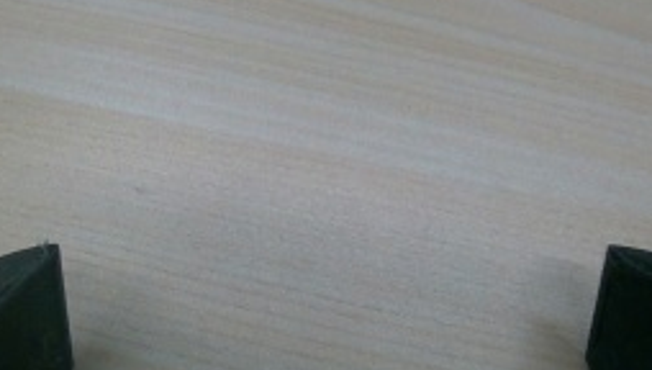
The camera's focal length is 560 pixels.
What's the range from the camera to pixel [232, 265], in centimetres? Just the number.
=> 10.6
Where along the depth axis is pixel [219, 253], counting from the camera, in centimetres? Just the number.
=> 10.7
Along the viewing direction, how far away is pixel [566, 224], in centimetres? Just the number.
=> 11.6
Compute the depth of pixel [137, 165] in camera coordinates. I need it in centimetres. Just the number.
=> 11.6
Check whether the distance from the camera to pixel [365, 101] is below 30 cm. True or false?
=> true
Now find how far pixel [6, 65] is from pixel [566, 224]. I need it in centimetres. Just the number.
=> 13.0
